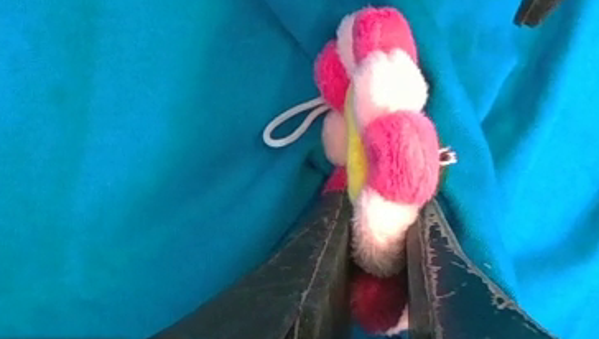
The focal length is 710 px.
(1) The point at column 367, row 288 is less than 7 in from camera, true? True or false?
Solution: True
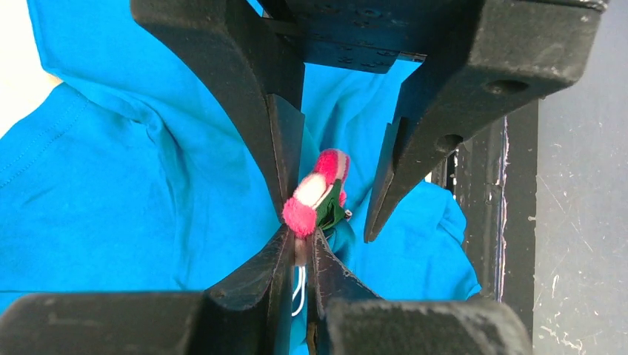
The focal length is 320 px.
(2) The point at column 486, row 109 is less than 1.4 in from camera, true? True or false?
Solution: False
